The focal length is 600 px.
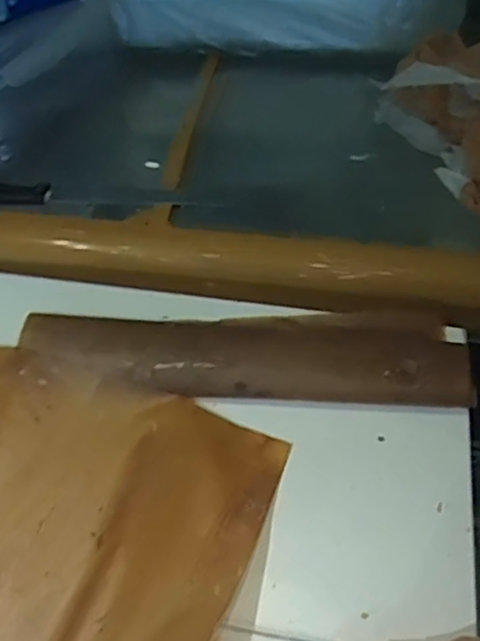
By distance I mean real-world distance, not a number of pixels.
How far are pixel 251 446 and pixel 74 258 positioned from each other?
278 mm

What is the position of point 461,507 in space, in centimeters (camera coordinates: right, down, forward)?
(17.7, 14.9, 49.7)

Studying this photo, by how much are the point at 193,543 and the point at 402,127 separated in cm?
50.2

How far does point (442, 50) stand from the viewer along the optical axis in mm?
639

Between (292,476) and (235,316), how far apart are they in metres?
0.166

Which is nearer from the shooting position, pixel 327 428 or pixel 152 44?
pixel 327 428

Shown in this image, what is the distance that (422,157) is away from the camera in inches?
27.24

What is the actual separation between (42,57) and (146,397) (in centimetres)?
43.1

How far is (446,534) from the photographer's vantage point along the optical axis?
0.487 meters

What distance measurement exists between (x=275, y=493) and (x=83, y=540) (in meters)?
0.159

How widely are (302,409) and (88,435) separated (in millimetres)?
186

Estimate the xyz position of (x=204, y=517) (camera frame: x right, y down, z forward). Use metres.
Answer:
(-0.028, 0.154, 0.481)

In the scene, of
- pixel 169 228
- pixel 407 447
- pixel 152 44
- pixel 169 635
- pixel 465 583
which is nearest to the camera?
pixel 169 635

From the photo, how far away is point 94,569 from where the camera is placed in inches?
17.87

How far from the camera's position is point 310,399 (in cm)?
53.0

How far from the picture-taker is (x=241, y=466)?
1.686 ft

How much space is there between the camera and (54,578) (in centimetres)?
47.5

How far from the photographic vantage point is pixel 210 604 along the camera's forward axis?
434mm

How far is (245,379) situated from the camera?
53.3 cm

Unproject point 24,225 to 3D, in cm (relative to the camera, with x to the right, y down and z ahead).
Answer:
(-23.7, -10.5, 65.5)

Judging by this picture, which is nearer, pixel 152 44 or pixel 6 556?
pixel 6 556

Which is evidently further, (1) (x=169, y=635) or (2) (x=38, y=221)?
(2) (x=38, y=221)

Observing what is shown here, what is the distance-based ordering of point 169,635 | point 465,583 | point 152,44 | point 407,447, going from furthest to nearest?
point 152,44 → point 407,447 → point 465,583 → point 169,635
